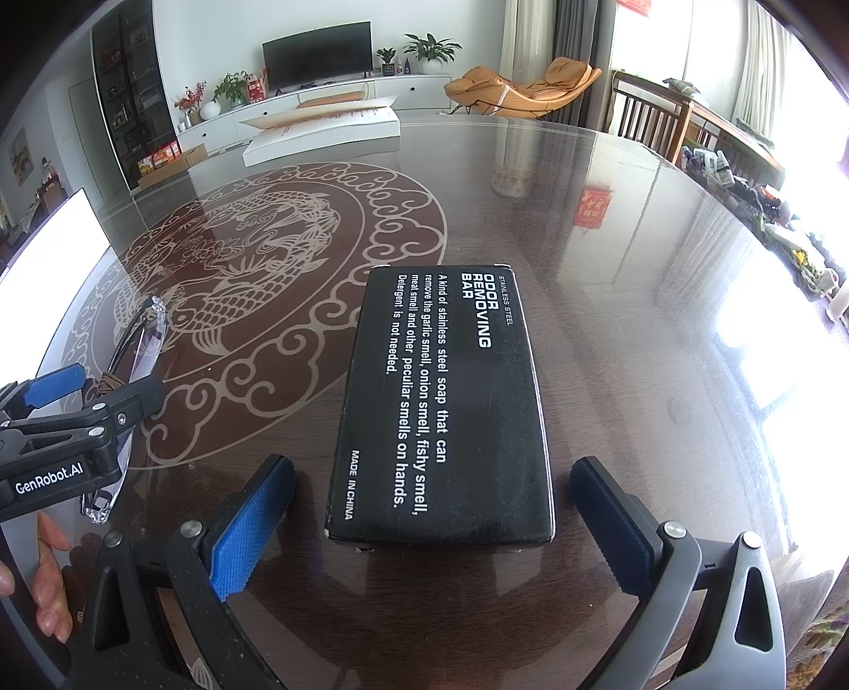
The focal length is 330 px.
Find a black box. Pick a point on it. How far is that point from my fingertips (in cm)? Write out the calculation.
Where the fingertips would meet: at (432, 454), depth ≈ 12.9 cm
Black box: at (443, 456), depth ≈ 8.1 cm
Ahead = object depth - fingertip depth = 8.1 - 12.9 = -4.8 cm
Right of the fingertips ≈ 0.3 cm
Down from the fingertips ≈ -1.3 cm
Straight-line distance = √(ahead² + right² + down²) = √((-4.8)² + 0.3² + (-1.3)²) = 5.0 cm
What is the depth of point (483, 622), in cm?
8.2
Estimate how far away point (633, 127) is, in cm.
139.0
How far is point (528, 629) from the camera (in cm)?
7.9
